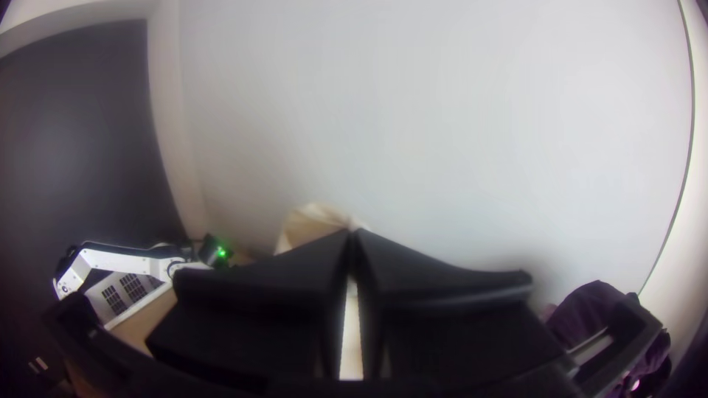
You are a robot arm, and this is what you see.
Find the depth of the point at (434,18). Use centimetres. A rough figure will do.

43 cm

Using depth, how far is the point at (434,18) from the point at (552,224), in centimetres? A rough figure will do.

53 cm

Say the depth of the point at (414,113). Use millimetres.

526 mm

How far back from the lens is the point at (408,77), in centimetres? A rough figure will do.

50 cm

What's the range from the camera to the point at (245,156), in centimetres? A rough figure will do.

81 cm

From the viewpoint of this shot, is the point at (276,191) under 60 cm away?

No

